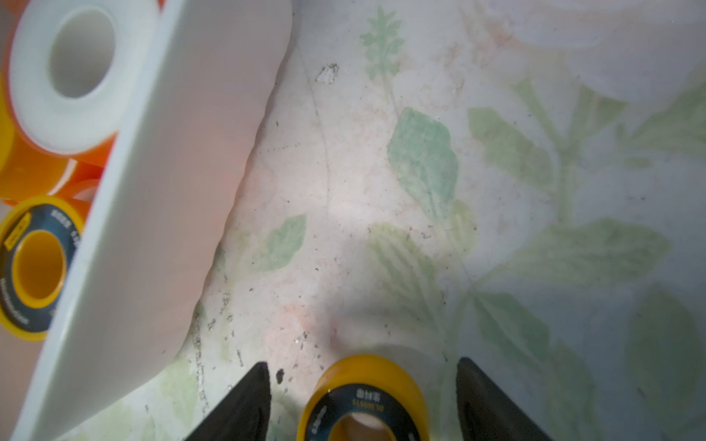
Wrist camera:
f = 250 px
Query: does the spot at pixel (593, 115) sit further than 0.06 metres away from the lens
Write 1 for yes and 0 for no.
Result: 1
Query: The spot at pixel (645, 236) is less than 0.2 metres from camera, true? Write 1 for yes and 0 for no.
Result: 1
Query: depth from camera for the spot at pixel (289, 68)
Result: 0.134 metres.
Query: Give the depth of the spot at pixel (527, 133) relative to the camera.
Result: 0.113 metres.
Query: The spot at pixel (154, 295) — depth?
Result: 0.096 metres.
